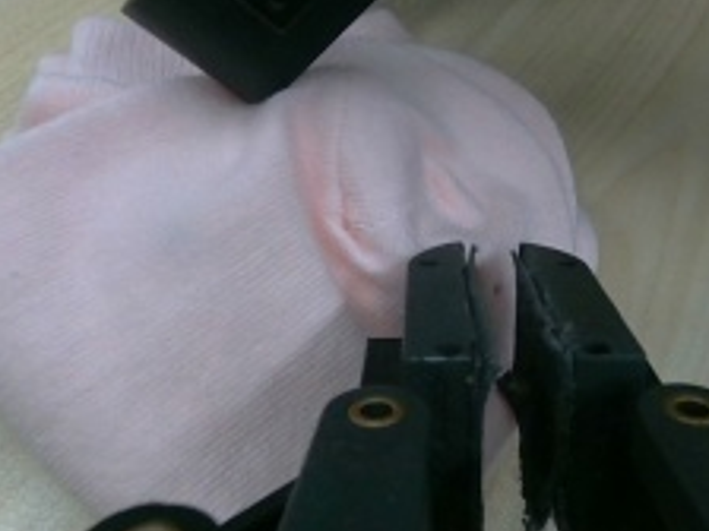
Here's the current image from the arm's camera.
1. Straight-line distance, the pink sock near <178, 286> to the point at <96, 330>? It may not be in the frame, in which case answer 'N/A'.
1.2 centimeters
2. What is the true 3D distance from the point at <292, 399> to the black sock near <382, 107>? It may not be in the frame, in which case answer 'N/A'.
N/A
